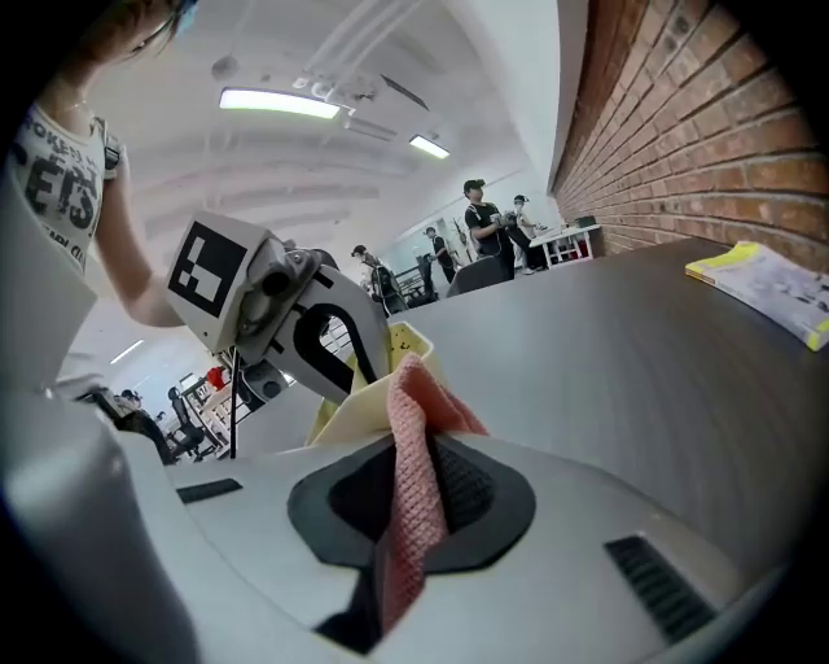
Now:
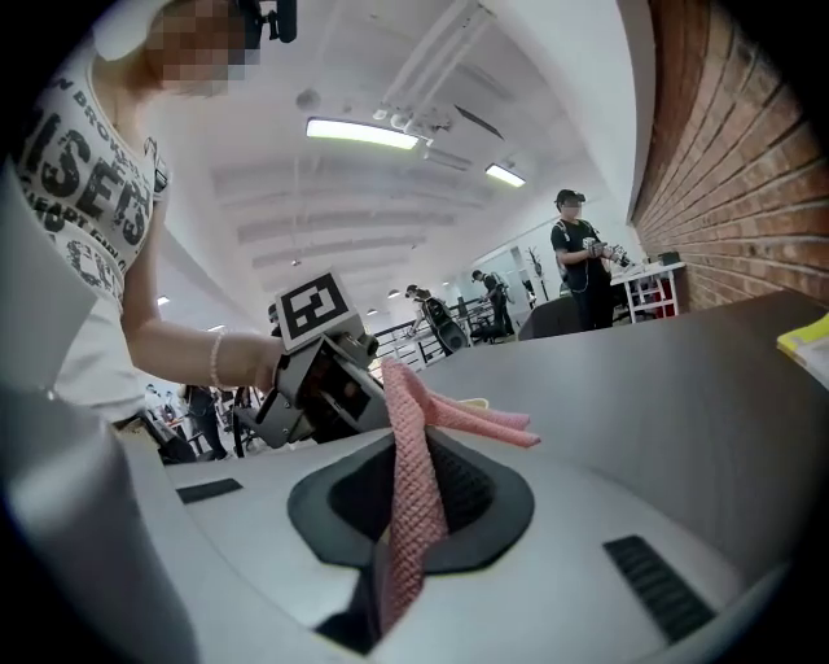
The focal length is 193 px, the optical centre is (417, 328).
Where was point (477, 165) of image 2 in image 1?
[401, 136]
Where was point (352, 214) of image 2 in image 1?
[268, 191]
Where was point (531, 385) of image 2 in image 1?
[455, 328]
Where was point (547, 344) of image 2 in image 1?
[469, 296]
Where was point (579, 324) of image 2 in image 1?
[502, 278]
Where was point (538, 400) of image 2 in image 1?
[462, 337]
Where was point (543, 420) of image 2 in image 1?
[467, 351]
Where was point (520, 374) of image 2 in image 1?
[445, 322]
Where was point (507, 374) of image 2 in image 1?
[433, 324]
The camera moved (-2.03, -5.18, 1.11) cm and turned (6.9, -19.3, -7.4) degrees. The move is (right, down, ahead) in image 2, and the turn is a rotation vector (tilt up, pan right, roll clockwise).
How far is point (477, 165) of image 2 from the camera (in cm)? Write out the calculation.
In image 1: (401, 136)
Lens distortion: too large to triangulate
Depth ≈ 252.2 cm
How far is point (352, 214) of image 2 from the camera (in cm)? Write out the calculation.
In image 1: (268, 191)
Lens distortion: too large to triangulate
Depth ≈ 353.4 cm
